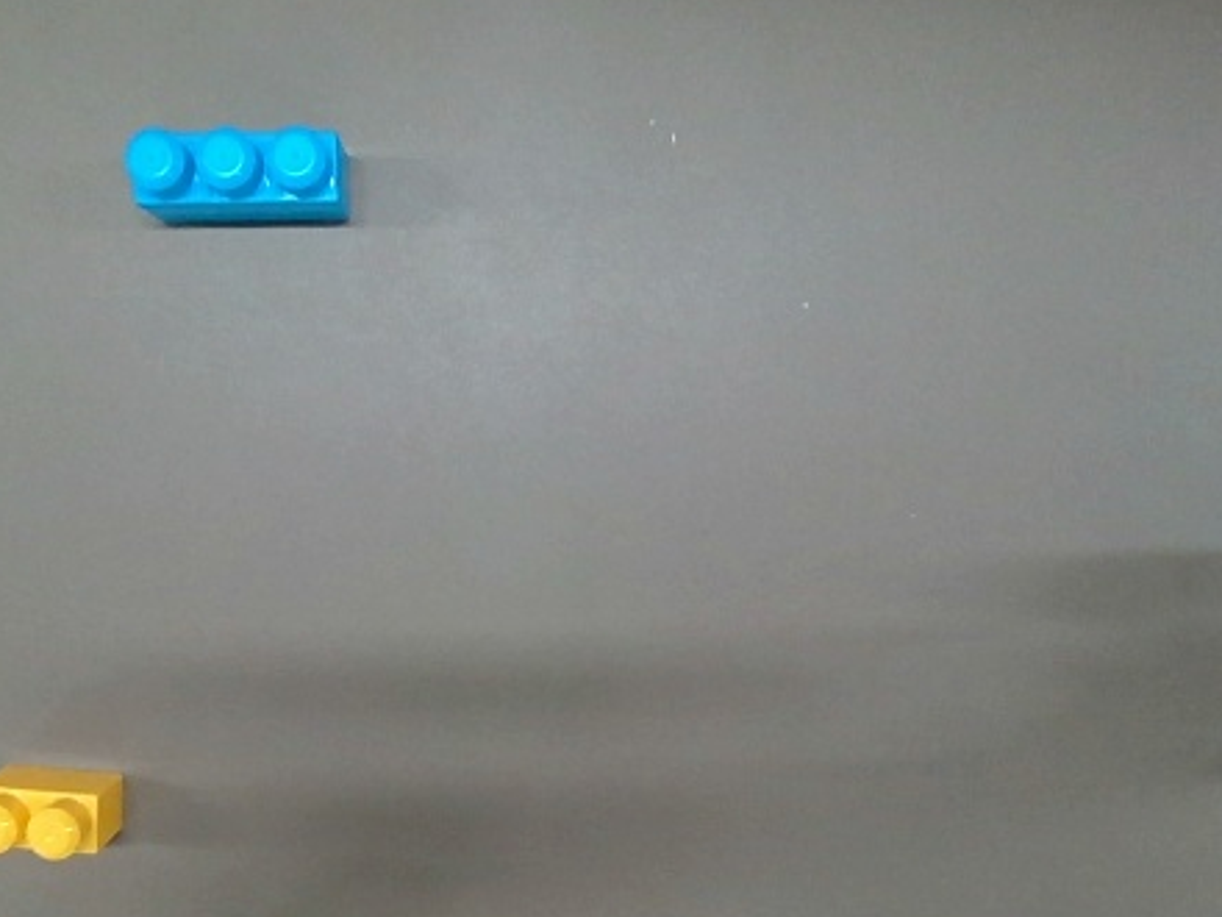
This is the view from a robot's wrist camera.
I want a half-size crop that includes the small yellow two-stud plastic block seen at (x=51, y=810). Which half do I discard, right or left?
Right.

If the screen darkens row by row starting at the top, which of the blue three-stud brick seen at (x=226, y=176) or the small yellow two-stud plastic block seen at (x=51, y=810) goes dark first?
The blue three-stud brick.

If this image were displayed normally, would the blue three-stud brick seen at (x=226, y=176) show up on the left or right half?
Left.

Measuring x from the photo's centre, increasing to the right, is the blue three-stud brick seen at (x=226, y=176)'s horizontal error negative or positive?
Negative.

